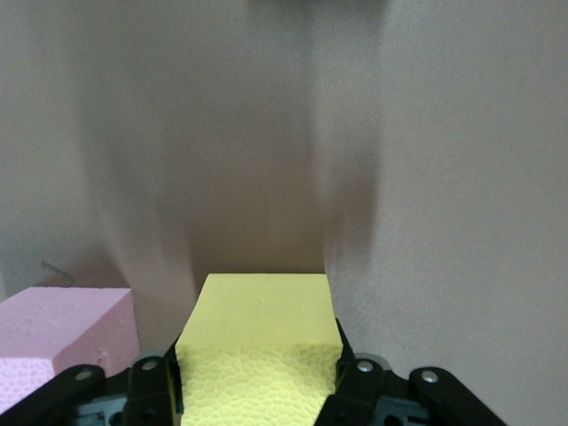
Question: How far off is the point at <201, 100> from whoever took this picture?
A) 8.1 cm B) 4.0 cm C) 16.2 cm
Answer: C

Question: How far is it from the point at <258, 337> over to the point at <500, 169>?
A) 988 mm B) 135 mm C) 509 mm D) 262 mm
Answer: B

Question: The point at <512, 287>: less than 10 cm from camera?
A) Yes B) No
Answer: B

